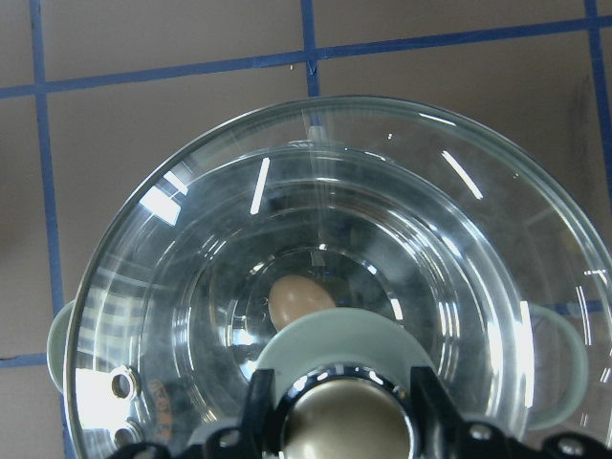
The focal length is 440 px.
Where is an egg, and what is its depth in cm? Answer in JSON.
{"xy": [296, 296], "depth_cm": 29.2}
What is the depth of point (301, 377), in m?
0.137
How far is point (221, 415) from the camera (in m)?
0.255
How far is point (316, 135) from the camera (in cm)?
21.8
